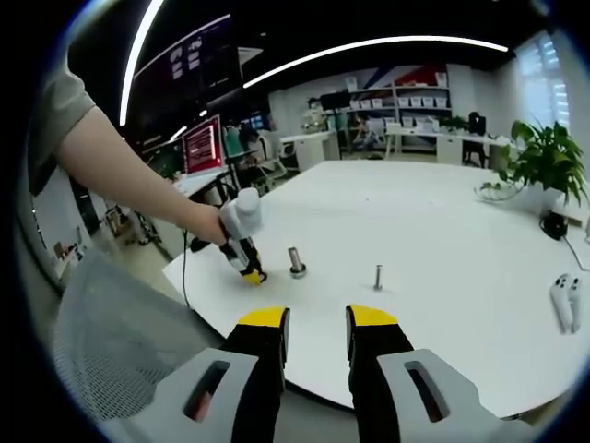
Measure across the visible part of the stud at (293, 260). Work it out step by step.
Physical span ≈ 6.4 cm
Opposite edges: (288, 249), (301, 276)
Apparent span = √((301 − 288)² + (276 − 249)²) = 30 px
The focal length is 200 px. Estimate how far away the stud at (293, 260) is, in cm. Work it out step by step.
Depth = focal length × physical span / apparent span = 200 × 6.4 / 30 = 42.7 cm
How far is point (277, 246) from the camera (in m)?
0.52
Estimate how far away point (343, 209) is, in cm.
63.6
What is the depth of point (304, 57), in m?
3.29
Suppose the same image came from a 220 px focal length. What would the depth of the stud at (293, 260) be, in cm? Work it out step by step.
Depth = focal length × physical span / apparent span = 220 × 6.4 / 30 = 46.9 cm
